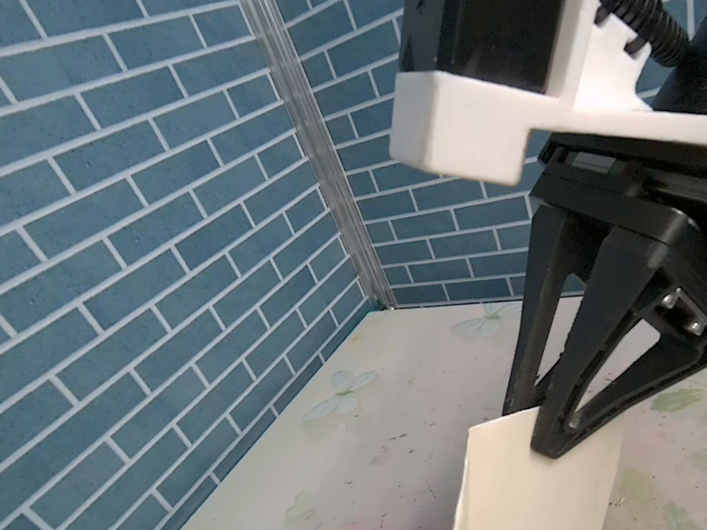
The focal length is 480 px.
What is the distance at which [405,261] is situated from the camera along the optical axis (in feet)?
2.867

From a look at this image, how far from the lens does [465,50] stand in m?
0.115

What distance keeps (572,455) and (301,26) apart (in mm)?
732

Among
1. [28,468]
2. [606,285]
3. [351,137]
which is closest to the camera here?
[606,285]

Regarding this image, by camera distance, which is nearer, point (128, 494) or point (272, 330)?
point (128, 494)

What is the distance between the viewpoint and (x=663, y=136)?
137 mm

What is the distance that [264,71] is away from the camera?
0.804m

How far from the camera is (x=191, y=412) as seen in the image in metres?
0.638

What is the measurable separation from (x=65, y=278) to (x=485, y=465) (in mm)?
534

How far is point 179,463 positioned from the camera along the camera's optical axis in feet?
2.030

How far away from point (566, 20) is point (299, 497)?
0.524m

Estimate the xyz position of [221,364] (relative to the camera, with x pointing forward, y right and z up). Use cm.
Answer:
(67.9, -17.3, -13.1)

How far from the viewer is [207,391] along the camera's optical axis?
2.160 ft

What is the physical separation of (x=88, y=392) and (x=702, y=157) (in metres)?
0.597

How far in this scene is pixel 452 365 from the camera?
62.7 cm

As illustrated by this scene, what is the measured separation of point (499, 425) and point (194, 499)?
0.581 meters

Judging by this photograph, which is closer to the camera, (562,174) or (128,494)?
(562,174)

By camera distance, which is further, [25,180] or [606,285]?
[25,180]

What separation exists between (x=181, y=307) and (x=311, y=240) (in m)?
0.246

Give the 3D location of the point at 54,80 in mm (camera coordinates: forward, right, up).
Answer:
(596, -291, 163)

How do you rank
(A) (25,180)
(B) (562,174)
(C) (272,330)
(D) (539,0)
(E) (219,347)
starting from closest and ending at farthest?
(D) (539,0) < (B) (562,174) < (A) (25,180) < (E) (219,347) < (C) (272,330)

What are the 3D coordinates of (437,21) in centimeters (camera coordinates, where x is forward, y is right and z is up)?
(11.6, 2.0, 4.9)

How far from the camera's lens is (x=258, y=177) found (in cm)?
76.8
